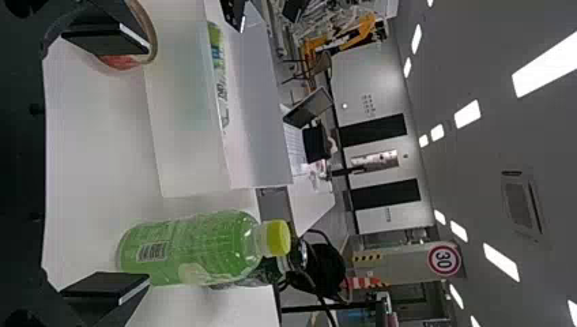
Camera distance of the spot at column 283, row 176? Reply in plain English. Depth: 0.57 m.
Is the camera closer to the spot at column 114, row 66 than to the spot at column 460, row 42? Return a boolean. true
How far is the spot at column 127, row 64 from where the picture was taken? Reply in plain English. 0.30 m, roughly.
what depth is the spot at column 411, row 138 at
Reply in plain English. About 7.28 m from the camera.
What's the camera's distance to the spot at column 414, row 255? Reply in plain English. About 6.59 m.
